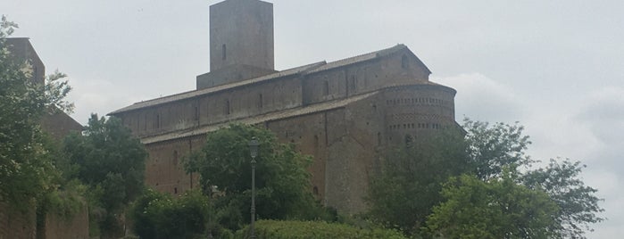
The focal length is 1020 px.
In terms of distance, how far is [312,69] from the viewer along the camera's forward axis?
64188 mm

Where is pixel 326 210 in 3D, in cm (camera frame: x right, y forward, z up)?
(72, 5097, -459)

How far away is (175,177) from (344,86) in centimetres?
1322

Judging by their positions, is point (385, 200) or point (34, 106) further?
point (385, 200)

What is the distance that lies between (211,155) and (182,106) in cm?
2559

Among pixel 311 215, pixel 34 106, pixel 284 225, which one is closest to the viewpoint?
pixel 34 106

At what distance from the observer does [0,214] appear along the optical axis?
23.0 metres

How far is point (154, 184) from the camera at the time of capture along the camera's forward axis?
6719 centimetres

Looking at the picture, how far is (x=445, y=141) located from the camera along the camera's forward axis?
47.3 meters

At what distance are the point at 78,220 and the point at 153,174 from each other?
122 feet

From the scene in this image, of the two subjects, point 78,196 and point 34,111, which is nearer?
point 34,111

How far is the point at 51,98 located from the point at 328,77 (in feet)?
131

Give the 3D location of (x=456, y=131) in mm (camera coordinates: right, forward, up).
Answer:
(6913, 48562, -576)

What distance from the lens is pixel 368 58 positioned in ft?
199

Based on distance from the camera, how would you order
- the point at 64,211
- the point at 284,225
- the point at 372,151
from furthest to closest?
the point at 372,151 > the point at 284,225 > the point at 64,211

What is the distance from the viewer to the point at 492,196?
3631 centimetres

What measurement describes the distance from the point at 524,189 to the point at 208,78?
4197 centimetres

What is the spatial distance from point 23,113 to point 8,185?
161 cm

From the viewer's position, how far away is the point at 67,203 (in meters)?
29.4

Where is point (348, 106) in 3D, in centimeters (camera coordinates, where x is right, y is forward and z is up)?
(204, 5656, 72)

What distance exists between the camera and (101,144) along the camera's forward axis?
53562 mm

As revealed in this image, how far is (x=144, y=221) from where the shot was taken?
48.4 meters
